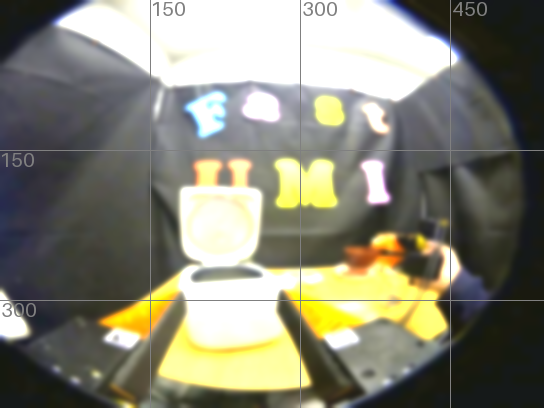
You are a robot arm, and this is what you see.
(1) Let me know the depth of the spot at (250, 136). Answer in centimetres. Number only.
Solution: 106.1
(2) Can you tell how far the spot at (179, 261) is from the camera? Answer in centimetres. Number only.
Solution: 94.8
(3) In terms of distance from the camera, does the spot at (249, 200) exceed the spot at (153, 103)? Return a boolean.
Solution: False
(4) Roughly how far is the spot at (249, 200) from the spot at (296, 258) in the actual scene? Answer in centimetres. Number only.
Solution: 59.2
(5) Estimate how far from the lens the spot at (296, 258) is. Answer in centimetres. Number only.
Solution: 99.7
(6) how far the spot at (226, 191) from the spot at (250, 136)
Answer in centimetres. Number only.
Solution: 68.6
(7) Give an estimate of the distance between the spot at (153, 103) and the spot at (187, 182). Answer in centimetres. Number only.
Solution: 66.8
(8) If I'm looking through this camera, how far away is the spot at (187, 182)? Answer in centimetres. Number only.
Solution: 98.6
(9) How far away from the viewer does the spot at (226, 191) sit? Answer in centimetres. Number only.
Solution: 50.9
